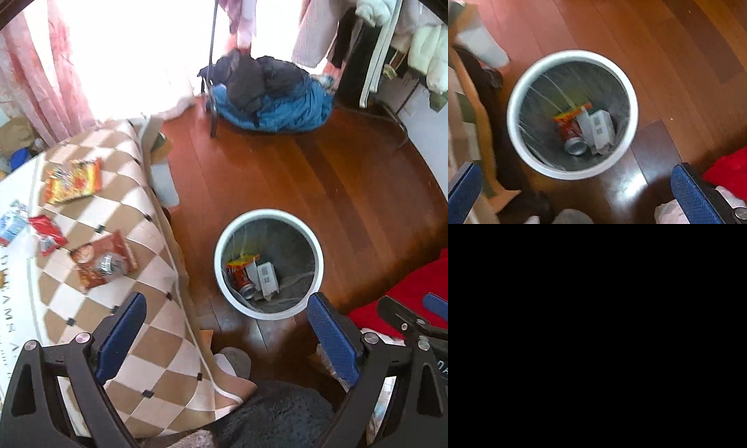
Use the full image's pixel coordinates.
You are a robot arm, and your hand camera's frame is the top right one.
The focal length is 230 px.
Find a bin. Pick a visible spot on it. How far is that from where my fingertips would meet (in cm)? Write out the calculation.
Where the fingertips would meet: pixel (578, 162), depth ≈ 12.9 cm
Bin: pixel (518, 140), depth ≈ 42.9 cm
Forward = object depth − fingertip depth = 42.9 − 12.9 = 30.0 cm
Right of the fingertips ≈ -11.2 cm
Down from the fingertips ≈ 4.3 cm
Distance = √(forward² + right² + down²) = √(30.0² + (-11.2)² + 4.3²) = 32.3 cm
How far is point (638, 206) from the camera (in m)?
0.597
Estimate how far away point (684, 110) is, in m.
0.647
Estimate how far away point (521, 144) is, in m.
0.427
